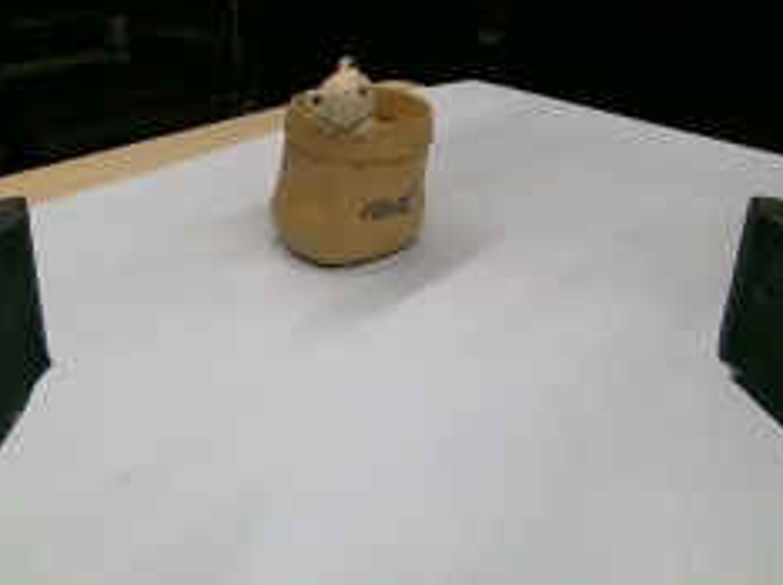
To pick up the holder at (x=353, y=178), how wide is it across? In centimetres, please. Number only.
7.3

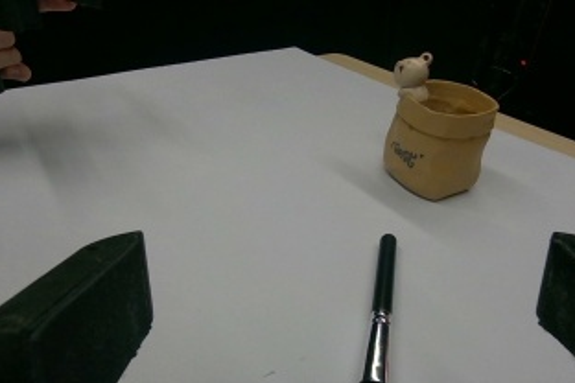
To pick up the pot at (x=441, y=139), how wide is it across? In centimetres, please. Number only.
7.6

